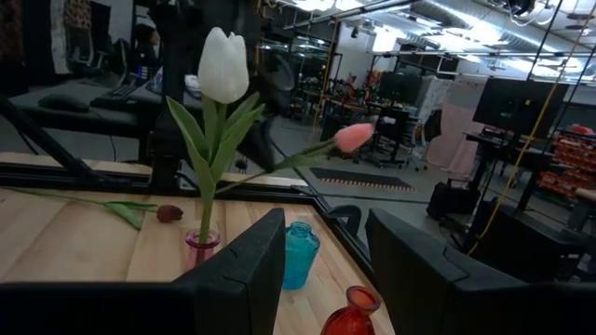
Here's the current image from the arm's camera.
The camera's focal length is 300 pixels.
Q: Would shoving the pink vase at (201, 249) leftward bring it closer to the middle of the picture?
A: no
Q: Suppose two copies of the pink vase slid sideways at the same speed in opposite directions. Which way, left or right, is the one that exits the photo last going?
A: right
